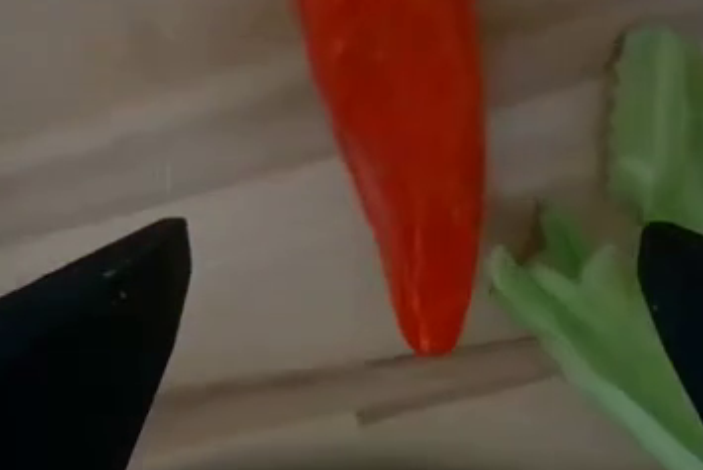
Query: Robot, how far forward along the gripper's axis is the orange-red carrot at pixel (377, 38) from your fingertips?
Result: Still 0.011 m.
